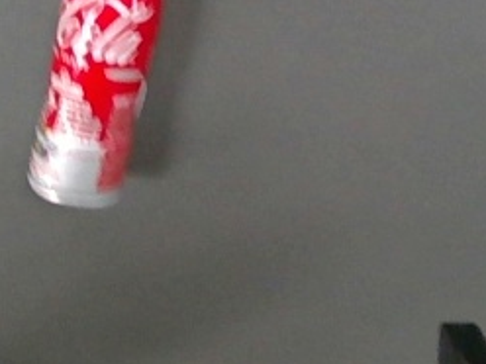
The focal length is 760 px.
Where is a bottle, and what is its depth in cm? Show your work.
Pixel: (110, 10)
Edges: (59, 22), (154, 40)
Size in the image = √((154 - 59)² + (40 - 22)²) = 97 px
True size ≈ 4.8 cm
Distance from the camera = focal length × true size / size in the image = 760 × 4.8 / 97 = 37.6 cm
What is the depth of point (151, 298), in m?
0.47
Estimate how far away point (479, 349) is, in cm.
12.6
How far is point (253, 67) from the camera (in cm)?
43.2
